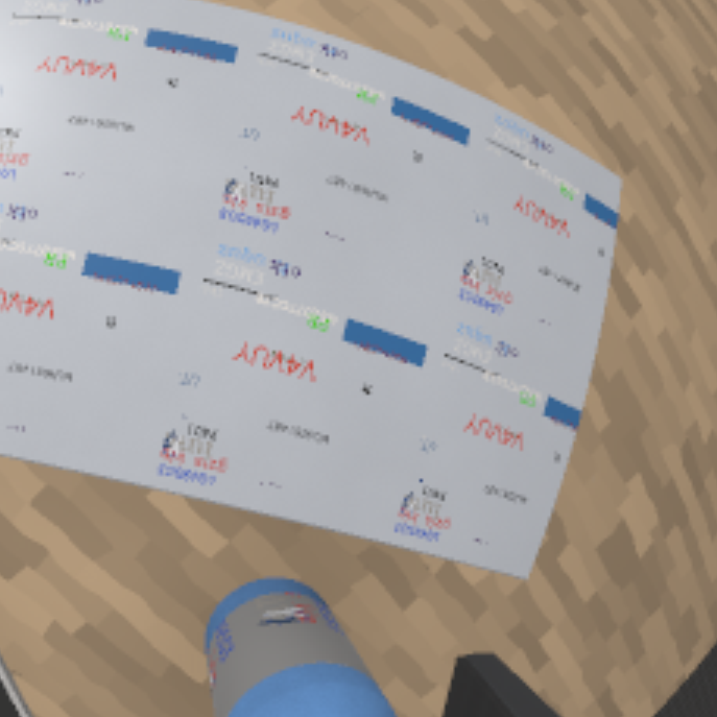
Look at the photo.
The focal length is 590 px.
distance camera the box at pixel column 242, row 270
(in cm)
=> 15.7 cm
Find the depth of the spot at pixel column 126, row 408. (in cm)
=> 14.7 cm
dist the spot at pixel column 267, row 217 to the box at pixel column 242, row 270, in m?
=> 0.017 m
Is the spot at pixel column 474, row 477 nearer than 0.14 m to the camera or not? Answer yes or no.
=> no
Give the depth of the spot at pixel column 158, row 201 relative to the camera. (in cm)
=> 15.0 cm
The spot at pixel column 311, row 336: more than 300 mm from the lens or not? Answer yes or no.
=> no
